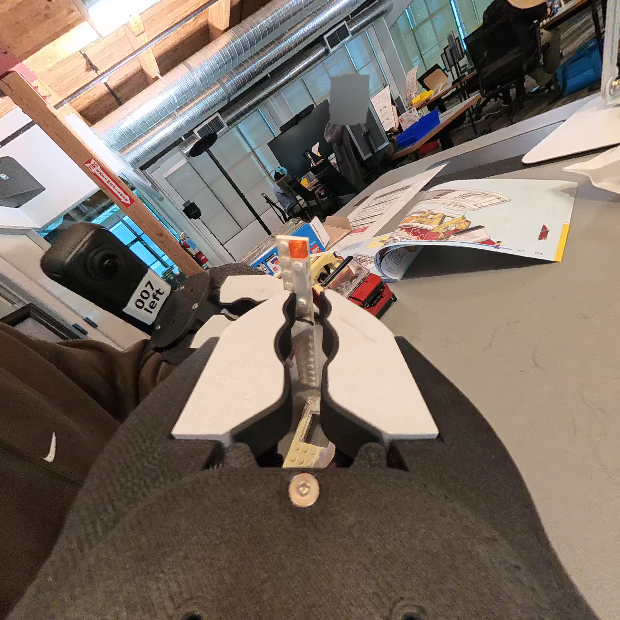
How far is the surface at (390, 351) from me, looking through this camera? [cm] 8.9 cm
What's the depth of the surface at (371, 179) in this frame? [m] 2.278 m
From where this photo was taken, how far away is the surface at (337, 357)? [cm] 8.6 cm
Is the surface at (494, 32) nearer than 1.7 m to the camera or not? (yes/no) no
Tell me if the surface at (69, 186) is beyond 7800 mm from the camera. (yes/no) no
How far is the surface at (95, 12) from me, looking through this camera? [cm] 178.2 cm
